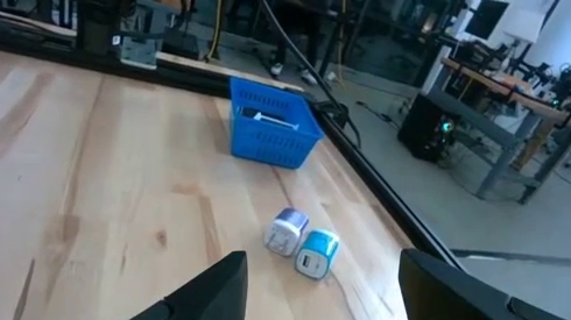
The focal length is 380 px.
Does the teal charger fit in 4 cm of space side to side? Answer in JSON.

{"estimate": true}

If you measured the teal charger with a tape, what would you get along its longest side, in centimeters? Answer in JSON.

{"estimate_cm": 4.3}

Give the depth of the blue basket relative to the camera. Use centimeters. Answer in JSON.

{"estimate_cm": 46.8}

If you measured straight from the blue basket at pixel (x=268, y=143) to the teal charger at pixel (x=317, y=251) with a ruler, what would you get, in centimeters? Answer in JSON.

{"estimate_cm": 19.5}

